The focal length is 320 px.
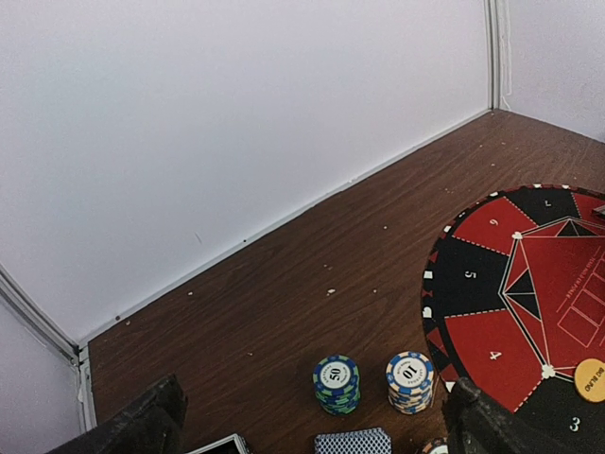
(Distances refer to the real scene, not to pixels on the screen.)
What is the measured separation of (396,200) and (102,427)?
513mm

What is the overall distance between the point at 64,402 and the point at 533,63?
1.235m

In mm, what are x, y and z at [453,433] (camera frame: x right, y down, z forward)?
(46, 64, 82)

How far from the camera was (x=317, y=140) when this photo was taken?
1.779ft

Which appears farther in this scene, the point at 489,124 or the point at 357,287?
the point at 489,124

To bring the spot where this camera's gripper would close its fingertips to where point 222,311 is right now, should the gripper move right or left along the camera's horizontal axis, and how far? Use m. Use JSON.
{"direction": "left", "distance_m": 0.120}

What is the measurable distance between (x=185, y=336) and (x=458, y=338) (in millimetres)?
336

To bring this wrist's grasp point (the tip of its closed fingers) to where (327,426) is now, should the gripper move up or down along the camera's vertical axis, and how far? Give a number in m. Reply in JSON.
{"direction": "down", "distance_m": 0.127}

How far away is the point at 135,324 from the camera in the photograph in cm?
42.1

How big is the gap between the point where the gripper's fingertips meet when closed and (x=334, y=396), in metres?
0.177

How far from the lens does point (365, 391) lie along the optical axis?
0.940ft

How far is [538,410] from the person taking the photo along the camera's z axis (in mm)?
215

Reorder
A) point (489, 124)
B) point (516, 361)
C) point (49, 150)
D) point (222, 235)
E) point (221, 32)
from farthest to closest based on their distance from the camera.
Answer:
1. point (489, 124)
2. point (222, 235)
3. point (221, 32)
4. point (49, 150)
5. point (516, 361)

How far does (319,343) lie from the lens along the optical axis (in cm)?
34.2

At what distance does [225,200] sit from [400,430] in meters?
0.409

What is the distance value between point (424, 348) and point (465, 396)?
0.818 feet

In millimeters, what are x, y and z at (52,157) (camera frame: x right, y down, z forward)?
(-348, -106, 322)

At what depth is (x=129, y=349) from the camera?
386 millimetres

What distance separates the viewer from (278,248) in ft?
1.609

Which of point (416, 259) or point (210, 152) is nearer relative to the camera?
point (416, 259)

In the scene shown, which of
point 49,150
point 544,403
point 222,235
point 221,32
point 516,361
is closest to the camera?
point 544,403

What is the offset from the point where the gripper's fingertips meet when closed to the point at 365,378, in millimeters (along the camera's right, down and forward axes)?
(54, 91, 204)

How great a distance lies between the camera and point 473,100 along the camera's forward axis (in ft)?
2.418

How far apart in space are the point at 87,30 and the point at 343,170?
494 millimetres

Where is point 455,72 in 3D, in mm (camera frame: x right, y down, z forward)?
(355, -403, 658)

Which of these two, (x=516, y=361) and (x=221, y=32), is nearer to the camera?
(x=516, y=361)

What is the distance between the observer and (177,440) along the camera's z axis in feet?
0.276
